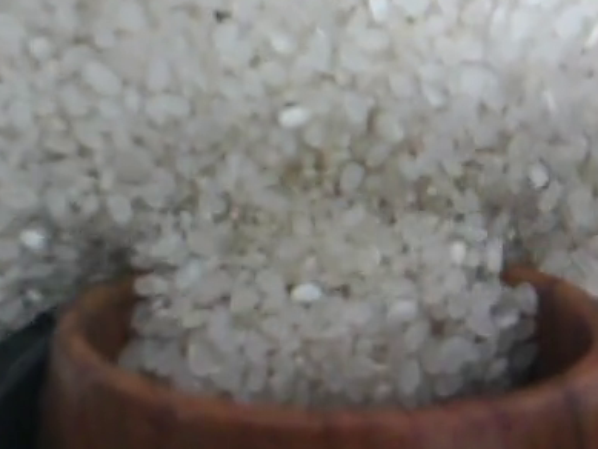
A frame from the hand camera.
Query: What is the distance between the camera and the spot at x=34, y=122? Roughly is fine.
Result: ~0.11 meters.
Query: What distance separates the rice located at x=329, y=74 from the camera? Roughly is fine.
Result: ~0.11 meters.
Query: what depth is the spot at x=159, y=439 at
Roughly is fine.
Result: ~0.07 meters.
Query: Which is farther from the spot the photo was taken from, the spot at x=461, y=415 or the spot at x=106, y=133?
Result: The spot at x=106, y=133.
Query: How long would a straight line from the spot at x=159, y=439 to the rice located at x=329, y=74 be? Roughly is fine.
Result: ~0.06 meters.
